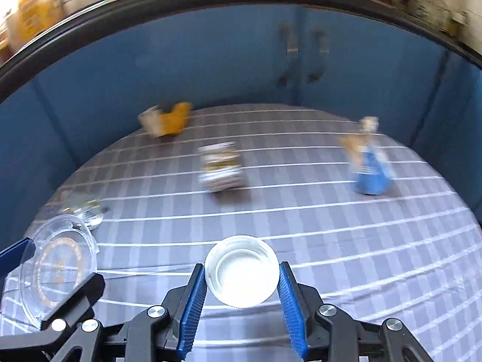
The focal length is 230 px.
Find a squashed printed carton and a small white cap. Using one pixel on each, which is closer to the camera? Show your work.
Squashed printed carton: pixel (222, 170), depth: about 19.1 cm
Small white cap: pixel (240, 272), depth: about 12.2 cm
Compare the depths: 12.2 < 19.1
Closer to the camera: small white cap
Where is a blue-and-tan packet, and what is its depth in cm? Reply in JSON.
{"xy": [370, 166], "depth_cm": 18.9}
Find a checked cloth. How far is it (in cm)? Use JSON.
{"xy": [316, 226], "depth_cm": 18.1}
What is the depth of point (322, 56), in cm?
31.2
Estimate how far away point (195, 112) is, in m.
0.284
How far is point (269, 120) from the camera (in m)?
0.265
